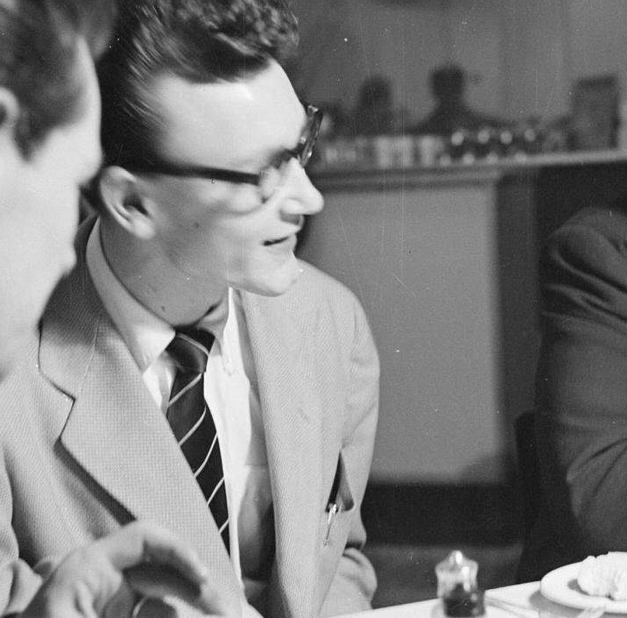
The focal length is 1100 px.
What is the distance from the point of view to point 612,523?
49.4 inches

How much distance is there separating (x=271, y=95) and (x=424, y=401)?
1.22 feet

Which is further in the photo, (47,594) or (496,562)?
(496,562)

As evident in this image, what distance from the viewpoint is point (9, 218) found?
89cm

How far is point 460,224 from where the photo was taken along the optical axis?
1.22m

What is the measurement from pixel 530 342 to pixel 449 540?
0.24 metres

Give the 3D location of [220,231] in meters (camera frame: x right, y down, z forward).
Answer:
(-0.09, -0.08, 1.10)

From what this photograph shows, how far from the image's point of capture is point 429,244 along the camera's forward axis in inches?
48.8

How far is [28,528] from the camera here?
1078mm

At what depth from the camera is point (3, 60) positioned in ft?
2.83

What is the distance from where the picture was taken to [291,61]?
3.61 feet

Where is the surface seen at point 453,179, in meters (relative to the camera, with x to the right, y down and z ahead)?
(0.17, -0.15, 1.32)

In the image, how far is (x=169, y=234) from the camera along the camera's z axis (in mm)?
1101

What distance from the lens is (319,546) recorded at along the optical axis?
1247mm

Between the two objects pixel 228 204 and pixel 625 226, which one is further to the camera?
pixel 625 226

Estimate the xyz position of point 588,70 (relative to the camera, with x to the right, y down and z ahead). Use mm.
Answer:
(312, -271, 1252)

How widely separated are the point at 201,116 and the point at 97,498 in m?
0.38

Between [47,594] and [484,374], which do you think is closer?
[47,594]

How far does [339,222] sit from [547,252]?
32 cm

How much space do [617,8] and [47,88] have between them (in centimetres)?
64

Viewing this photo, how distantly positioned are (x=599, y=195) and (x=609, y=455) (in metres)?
0.33
